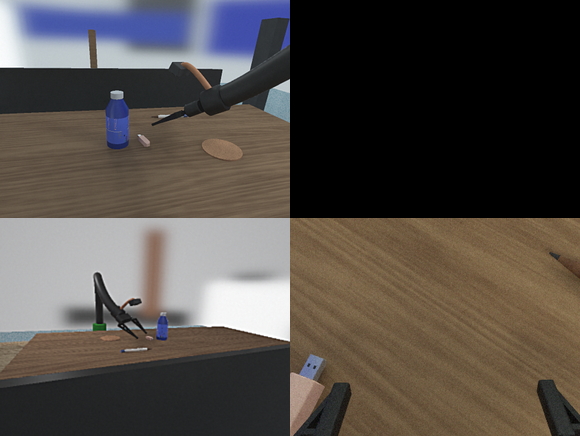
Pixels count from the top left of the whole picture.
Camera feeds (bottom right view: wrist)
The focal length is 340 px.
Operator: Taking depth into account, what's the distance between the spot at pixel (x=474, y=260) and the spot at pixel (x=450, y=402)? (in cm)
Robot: Approx. 8.6 cm
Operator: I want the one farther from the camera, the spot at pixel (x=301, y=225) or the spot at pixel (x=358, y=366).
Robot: The spot at pixel (x=301, y=225)
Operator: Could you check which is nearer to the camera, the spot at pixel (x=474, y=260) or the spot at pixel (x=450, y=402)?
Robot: The spot at pixel (x=450, y=402)
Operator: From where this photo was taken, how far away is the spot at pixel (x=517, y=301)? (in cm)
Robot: Approx. 19.3 cm
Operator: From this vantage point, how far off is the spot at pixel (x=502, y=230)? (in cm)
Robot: Approx. 21.3 cm
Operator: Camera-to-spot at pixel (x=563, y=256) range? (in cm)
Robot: Approx. 19.2 cm
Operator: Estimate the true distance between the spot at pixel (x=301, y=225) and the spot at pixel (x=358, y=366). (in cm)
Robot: Approx. 11.2 cm
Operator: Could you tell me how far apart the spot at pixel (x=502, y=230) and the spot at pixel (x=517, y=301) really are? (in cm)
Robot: Approx. 5.2 cm
